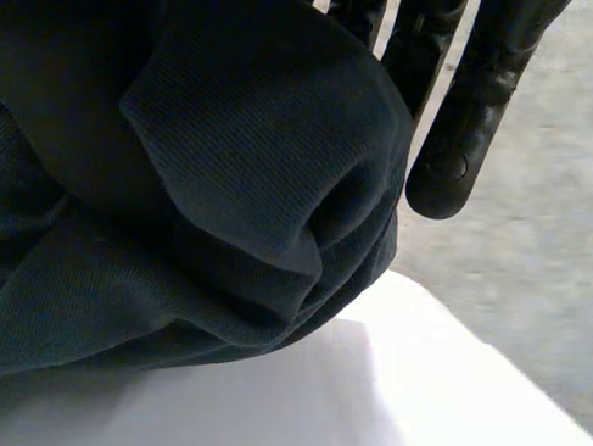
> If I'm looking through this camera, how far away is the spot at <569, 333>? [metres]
0.541 meters.
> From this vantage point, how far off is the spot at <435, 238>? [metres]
0.499 meters.
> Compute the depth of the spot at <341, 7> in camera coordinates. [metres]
0.134 meters.
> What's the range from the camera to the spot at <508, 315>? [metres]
0.528 meters.
